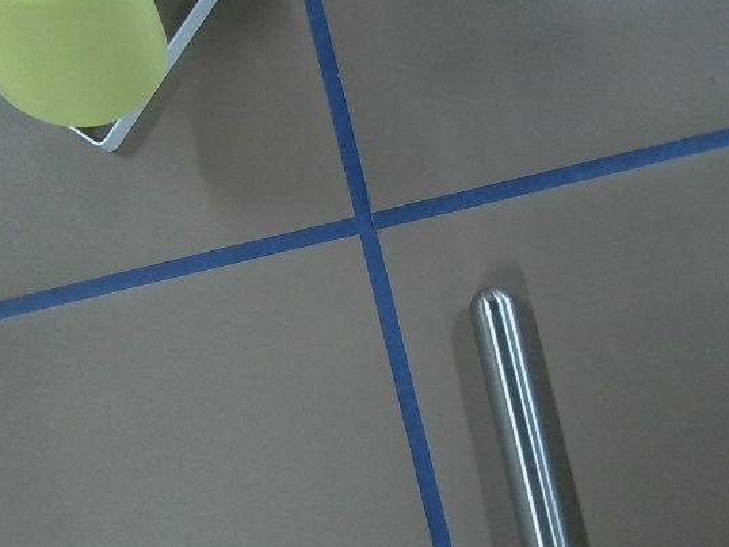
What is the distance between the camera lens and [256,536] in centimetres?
34.0

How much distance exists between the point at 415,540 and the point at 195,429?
13.4 cm

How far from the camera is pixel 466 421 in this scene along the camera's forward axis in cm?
34.0

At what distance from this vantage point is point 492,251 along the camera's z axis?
1.129ft

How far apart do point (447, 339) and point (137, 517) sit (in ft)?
0.642

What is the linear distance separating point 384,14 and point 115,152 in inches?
6.61

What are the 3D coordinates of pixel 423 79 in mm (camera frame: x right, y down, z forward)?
(33, -108, 351)

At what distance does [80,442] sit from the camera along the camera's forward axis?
0.347m

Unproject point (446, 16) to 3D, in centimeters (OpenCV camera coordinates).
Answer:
(4.6, -14.2, 35.2)

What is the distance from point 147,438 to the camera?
0.346 metres

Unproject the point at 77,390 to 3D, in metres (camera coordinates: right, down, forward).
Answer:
(-0.158, 0.065, 0.349)

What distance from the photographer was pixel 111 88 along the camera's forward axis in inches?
10.12

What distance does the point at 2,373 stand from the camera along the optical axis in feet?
1.153

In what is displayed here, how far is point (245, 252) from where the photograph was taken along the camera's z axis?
350 millimetres

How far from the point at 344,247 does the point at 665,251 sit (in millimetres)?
175

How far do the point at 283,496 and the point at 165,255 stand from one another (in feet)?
0.483

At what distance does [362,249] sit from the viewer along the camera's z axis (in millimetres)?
347

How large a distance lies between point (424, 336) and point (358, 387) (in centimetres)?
4.6
